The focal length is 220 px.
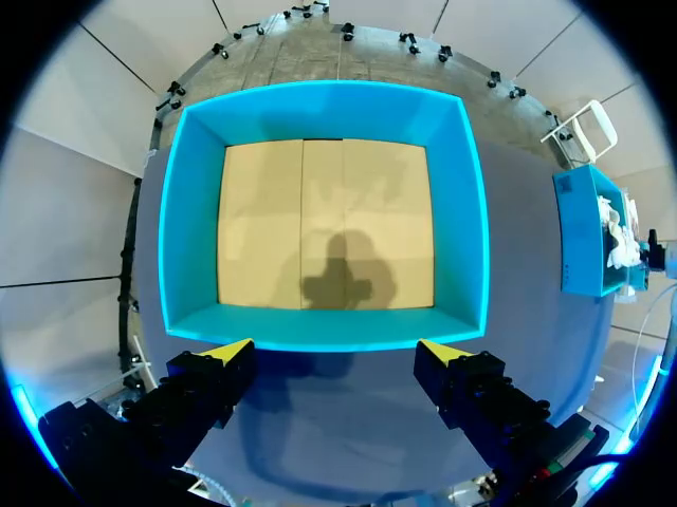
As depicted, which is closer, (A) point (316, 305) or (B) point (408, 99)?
(B) point (408, 99)

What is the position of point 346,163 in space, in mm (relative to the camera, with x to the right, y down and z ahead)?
(15, -153, 336)

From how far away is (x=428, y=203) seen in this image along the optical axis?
0.338 metres

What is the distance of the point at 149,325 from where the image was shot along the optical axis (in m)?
0.340

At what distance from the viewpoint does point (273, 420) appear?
34.2 centimetres

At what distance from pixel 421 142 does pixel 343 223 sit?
0.197m

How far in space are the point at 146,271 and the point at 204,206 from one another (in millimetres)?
224

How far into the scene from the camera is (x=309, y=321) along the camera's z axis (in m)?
0.276

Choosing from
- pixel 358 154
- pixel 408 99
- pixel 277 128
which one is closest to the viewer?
pixel 408 99

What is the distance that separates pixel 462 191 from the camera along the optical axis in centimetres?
23.9

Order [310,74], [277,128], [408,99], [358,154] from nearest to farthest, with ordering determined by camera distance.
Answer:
1. [408,99]
2. [277,128]
3. [358,154]
4. [310,74]

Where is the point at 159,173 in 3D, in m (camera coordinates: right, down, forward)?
(-0.376, -0.180, 0.337)

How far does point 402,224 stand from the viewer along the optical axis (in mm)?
338

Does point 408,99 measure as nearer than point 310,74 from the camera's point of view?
Yes

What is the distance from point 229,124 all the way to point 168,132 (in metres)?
1.452

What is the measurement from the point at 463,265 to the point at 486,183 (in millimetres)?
223

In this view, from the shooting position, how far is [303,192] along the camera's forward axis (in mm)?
337

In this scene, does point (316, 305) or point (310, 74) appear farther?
point (310, 74)

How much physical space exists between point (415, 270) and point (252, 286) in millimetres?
260

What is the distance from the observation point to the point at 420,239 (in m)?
0.338

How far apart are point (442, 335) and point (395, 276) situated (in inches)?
5.63

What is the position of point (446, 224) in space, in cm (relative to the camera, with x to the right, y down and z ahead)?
(15.8, -4.9, 29.1)

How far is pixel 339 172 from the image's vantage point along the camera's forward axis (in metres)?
0.337
